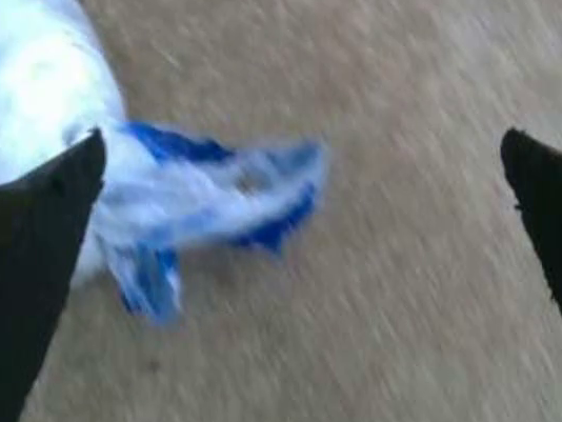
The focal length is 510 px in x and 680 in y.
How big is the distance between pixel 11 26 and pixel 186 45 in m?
0.096

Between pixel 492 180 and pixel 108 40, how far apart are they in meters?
0.199

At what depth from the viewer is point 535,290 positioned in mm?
236

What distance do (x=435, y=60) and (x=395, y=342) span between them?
0.382 feet

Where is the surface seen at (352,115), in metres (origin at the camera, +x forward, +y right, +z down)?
(0.255, 0.036, -0.037)

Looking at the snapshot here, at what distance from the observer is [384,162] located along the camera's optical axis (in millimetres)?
249

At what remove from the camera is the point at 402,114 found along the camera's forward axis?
0.847 feet

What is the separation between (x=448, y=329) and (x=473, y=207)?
4.7cm

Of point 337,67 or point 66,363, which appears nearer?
point 66,363

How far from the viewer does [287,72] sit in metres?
0.260

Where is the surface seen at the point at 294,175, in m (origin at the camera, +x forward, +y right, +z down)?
(0.197, 0.005, -0.011)

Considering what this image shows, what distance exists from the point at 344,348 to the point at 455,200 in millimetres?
78

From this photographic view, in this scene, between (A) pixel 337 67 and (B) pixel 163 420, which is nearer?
(B) pixel 163 420

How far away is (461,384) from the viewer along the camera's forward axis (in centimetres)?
22.1

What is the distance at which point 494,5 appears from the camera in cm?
28.4

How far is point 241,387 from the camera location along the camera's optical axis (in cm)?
21.4

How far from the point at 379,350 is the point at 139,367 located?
0.101 m

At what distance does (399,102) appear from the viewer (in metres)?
0.260

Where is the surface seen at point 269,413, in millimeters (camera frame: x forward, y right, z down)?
(212, -5, 61)

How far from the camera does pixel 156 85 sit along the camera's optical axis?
0.822ft
